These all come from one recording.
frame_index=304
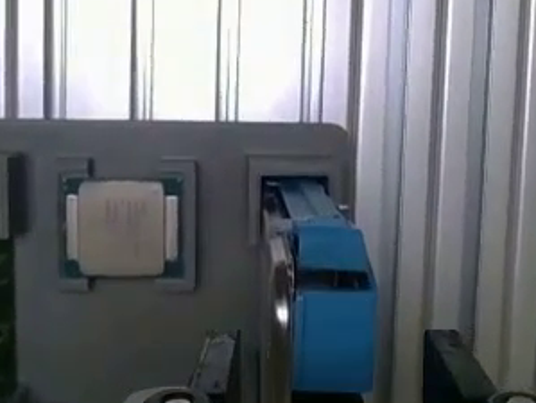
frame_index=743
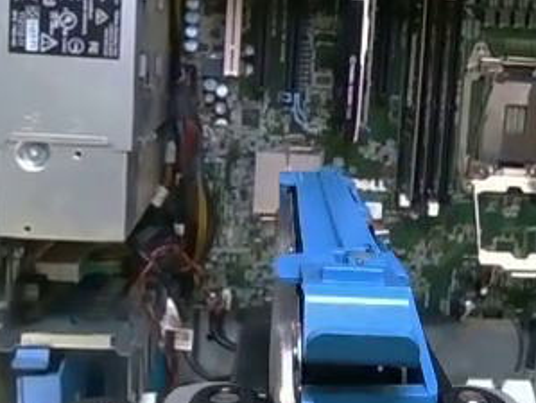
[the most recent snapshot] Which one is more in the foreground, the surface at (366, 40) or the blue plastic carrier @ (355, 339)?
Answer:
the blue plastic carrier @ (355, 339)
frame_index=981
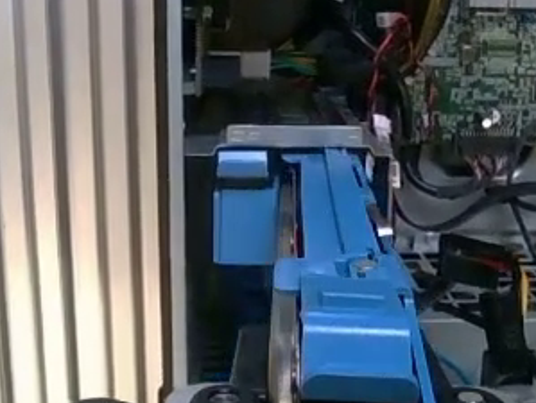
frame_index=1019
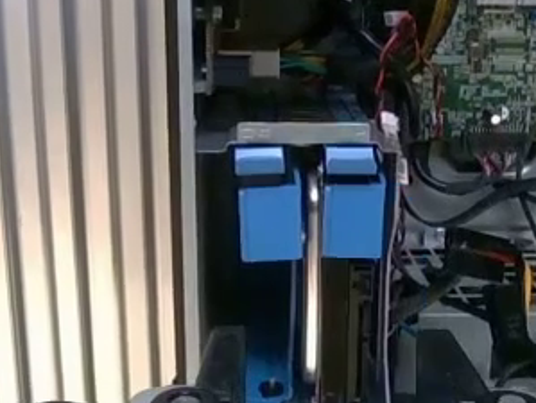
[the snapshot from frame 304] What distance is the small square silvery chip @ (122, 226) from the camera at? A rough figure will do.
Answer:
31cm
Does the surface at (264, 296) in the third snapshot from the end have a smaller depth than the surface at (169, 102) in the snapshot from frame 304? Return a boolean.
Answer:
false
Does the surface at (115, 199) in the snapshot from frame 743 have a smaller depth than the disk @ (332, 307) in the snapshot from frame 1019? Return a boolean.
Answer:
false
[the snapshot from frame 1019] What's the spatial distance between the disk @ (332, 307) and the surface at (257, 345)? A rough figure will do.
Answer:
8cm
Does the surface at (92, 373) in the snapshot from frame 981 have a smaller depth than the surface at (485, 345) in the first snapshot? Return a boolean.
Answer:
false
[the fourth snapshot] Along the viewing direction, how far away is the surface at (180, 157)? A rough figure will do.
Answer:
22cm
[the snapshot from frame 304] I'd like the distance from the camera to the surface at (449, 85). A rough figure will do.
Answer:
33cm
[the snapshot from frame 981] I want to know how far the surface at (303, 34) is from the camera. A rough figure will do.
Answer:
35cm
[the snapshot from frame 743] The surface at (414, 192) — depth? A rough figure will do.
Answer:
48cm
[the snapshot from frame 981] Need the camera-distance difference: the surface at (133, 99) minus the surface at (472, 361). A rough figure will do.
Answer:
7cm
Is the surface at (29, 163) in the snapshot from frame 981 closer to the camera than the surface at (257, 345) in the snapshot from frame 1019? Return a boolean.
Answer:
false
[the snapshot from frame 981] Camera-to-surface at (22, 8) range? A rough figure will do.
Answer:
37cm
